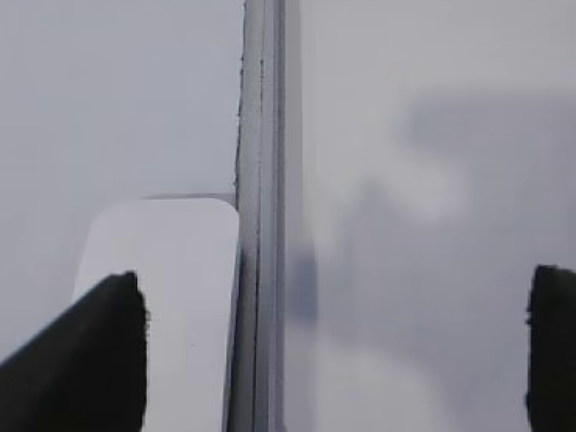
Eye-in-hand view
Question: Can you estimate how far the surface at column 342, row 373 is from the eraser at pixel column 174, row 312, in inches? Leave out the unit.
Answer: 3.0

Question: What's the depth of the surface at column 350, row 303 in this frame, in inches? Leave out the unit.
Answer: 13.2

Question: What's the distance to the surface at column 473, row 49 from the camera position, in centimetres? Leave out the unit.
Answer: 40.4

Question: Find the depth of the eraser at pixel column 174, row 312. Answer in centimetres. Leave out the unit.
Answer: 29.1

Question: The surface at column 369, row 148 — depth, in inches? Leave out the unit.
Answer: 14.8

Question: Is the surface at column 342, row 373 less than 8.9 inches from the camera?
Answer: No

